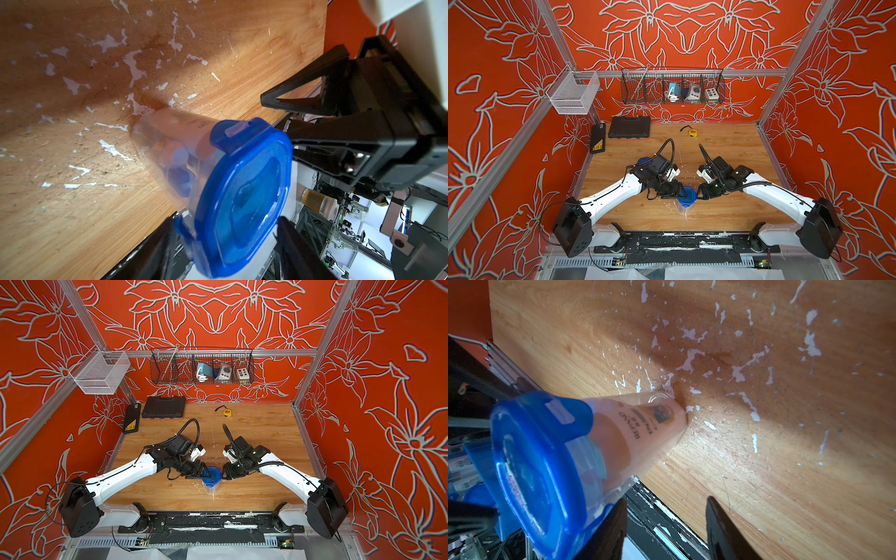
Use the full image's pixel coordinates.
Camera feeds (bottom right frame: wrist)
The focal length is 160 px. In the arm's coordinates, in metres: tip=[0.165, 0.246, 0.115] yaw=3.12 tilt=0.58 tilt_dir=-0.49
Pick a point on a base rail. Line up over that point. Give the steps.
Base rail: at (666, 512)
Spot straight below the gripper: (712, 446)
Gap right in the picture ≈ -0.064 m
Gap up in the picture ≈ -0.115 m
Picture right, in the arm's axes = (cos(yaw), sin(yaw)) = (cos(3.12), sin(3.12)) = (-1.000, 0.022)
Picture up, in the arm's axes = (-sin(yaw), cos(yaw)) = (-0.022, -1.000)
Move = gap right · picture right + gap up · picture up = -0.064 · (-1.000, 0.022) + (-0.115) · (-0.022, -1.000) = (0.067, 0.114) m
New position = tip + move = (0.165, 0.246) + (0.067, 0.114) = (0.232, 0.360) m
Length of the move = √(0.067² + 0.114²) = 0.132 m
Lined up already (within 0.02 m)? 0.132 ≥ 0.02, so no
